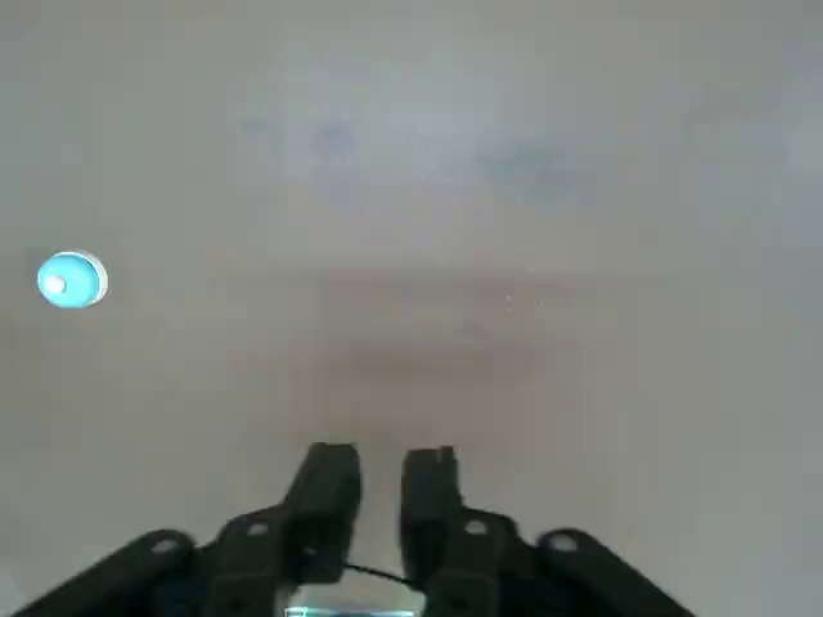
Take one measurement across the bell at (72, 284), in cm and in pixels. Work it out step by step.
Physical size ≈ 6.1 cm
Opposite edges: (72, 251), (72, 307)
Apparent size = 307 - 251 = 56 px
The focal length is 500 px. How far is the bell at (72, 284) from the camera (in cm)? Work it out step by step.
Depth = focal length × physical size / apparent size = 500 × 6.1 / 56 = 54.5 cm
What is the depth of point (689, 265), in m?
0.571
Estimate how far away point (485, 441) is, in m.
0.620
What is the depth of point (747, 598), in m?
0.693
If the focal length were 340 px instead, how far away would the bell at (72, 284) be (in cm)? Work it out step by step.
Depth = focal length × physical size / apparent size = 340 × 6.1 / 56 = 37.0 cm
